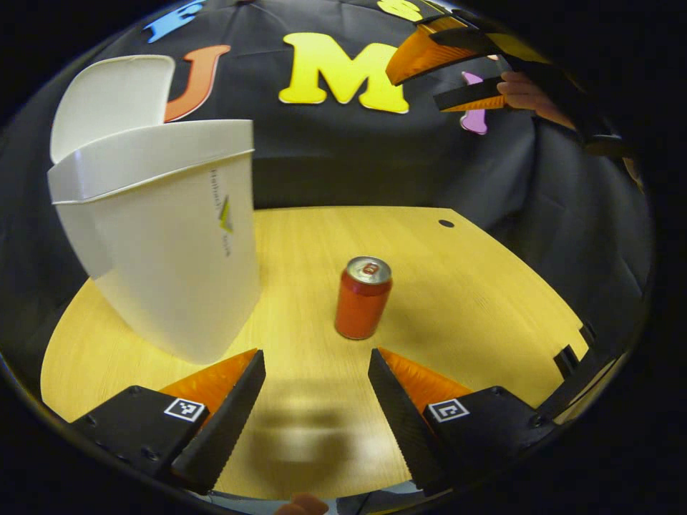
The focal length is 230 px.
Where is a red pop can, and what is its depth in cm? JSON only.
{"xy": [363, 298], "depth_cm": 23.9}
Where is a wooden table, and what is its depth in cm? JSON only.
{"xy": [481, 300], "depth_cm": 35.7}
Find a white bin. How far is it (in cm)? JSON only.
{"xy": [167, 236], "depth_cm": 14.1}
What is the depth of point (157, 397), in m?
0.062
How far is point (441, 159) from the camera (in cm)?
56.3
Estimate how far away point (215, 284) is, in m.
0.217
